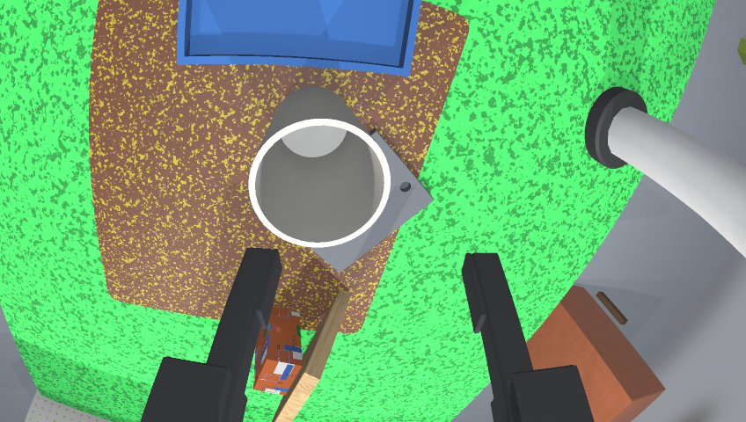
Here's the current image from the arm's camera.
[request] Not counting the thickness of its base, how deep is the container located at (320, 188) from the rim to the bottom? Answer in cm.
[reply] 11.2
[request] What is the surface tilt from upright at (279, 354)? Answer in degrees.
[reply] 0
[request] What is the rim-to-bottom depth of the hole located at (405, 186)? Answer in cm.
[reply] 0.7
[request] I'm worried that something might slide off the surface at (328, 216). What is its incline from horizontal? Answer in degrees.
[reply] 88
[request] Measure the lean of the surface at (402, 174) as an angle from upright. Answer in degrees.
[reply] 90
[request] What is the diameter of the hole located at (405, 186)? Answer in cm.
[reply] 1.0
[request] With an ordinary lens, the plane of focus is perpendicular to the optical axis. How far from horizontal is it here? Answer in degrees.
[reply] 32
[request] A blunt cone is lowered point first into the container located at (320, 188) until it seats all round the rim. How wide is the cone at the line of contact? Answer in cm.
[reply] 6.3
